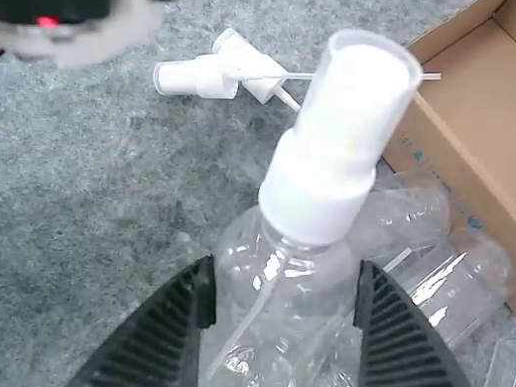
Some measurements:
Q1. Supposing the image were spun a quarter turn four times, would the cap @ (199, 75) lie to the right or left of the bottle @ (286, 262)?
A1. left

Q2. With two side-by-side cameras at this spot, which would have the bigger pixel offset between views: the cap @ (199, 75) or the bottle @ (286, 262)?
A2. the bottle

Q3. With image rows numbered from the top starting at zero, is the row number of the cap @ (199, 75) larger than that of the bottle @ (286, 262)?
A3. no

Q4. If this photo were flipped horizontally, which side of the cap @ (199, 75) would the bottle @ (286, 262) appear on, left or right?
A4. left

